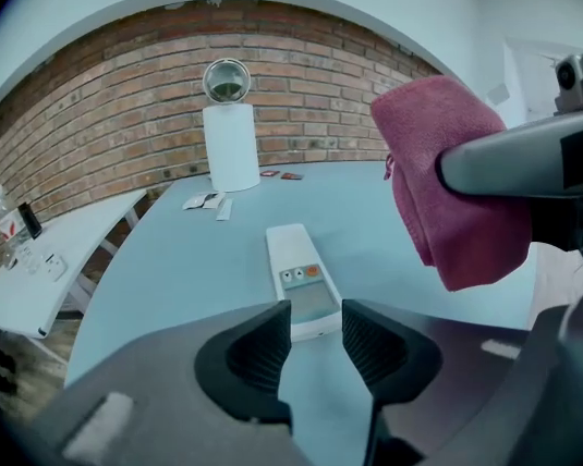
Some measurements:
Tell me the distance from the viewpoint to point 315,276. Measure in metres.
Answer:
0.173 metres.
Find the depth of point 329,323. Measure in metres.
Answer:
0.130 metres.
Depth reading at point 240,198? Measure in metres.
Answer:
0.382 metres.
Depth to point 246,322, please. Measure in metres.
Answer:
0.071 metres.
